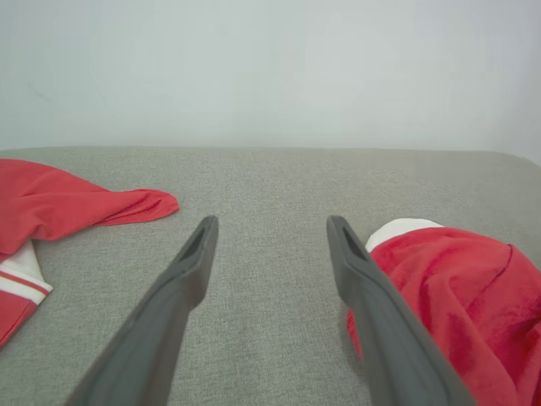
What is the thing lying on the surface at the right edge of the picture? Crumpled red fabric with a white part
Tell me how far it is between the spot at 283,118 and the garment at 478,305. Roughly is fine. 18 inches
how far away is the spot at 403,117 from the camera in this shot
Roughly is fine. 24 inches
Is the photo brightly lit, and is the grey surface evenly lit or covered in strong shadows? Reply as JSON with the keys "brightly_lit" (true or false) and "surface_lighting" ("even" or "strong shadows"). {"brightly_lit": true, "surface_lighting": "even"}
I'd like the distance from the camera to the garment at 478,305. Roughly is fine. 8 inches
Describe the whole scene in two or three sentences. Two dark gripper fingers reach in from the bottom of the view over a grey surface with a plain pale wall behind it. Crumpled red fabric with some white parts lies on the left and right sides, and the middle of the surface is clear.
